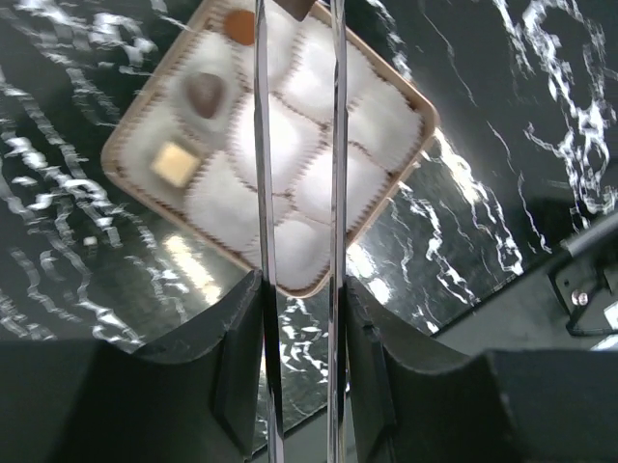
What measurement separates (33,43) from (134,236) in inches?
6.48

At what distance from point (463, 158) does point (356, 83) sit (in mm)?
128

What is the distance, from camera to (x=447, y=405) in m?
0.045

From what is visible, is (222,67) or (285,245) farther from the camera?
(285,245)

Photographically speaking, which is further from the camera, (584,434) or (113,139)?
(113,139)

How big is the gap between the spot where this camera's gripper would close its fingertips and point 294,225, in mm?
177

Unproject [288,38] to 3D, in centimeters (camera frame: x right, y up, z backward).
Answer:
(-1.7, 15.2, -28.9)

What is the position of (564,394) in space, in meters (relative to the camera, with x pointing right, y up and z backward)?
(0.022, -0.014, -0.032)

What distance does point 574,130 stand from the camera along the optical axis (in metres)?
0.360

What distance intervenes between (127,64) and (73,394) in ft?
1.083

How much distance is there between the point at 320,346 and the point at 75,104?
11.70 inches

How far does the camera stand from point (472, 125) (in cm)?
34.5

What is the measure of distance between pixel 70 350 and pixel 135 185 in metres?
0.273

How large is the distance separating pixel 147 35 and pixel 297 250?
8.35 inches

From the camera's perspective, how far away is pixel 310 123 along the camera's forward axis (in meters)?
0.298

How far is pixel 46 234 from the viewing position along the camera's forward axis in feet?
1.022

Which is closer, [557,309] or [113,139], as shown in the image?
[113,139]

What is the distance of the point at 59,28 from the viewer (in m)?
0.286

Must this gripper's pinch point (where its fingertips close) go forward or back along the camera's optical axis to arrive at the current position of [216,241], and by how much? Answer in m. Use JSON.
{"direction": "forward", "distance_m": 0.152}

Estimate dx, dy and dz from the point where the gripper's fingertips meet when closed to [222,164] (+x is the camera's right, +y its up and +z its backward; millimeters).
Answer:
(-67, 74, -145)

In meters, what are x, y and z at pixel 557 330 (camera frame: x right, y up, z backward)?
(0.261, -0.101, -0.394)

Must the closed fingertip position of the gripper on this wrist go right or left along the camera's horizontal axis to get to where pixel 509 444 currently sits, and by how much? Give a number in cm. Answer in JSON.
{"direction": "right", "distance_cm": 1.9}

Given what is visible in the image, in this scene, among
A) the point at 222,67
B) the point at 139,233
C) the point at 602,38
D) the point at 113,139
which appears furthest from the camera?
the point at 602,38

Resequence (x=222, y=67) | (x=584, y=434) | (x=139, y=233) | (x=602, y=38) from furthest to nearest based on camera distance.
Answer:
(x=602, y=38)
(x=139, y=233)
(x=222, y=67)
(x=584, y=434)

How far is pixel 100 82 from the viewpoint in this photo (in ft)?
0.974

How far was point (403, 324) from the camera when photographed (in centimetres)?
9.3

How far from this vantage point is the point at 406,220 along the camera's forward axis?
0.353 meters
